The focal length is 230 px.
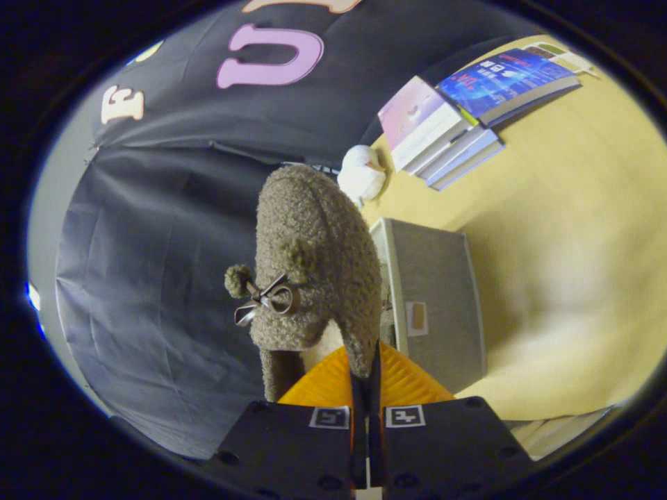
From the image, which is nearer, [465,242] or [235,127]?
[465,242]

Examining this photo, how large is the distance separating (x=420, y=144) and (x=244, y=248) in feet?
2.198

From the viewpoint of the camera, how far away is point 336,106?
25.80 inches

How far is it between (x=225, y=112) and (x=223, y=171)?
29.5 cm

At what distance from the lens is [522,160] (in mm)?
227

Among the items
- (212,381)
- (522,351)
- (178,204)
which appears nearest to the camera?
(522,351)

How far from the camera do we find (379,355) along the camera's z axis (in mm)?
114

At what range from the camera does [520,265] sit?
0.229 m

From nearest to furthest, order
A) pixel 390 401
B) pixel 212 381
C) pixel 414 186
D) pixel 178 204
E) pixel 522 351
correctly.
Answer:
1. pixel 390 401
2. pixel 522 351
3. pixel 414 186
4. pixel 212 381
5. pixel 178 204

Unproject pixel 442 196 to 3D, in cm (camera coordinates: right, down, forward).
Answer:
(20.2, -11.8, 38.4)

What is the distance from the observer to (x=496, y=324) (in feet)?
0.807

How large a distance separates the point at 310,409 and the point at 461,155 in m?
0.406

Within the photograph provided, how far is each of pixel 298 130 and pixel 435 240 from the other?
0.776 metres

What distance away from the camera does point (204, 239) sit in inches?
28.51

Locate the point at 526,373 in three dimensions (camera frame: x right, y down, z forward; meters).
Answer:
(0.247, 0.191, 0.174)

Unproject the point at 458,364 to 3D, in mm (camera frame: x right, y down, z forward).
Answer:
(151, 165, 218)

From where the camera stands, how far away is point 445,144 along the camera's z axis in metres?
0.294

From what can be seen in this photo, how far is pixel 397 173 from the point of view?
528 millimetres

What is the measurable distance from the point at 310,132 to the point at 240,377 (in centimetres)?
104.1

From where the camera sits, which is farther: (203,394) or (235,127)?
(235,127)

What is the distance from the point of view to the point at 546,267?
191 millimetres

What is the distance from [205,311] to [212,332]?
8.3cm

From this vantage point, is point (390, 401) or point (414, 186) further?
point (414, 186)
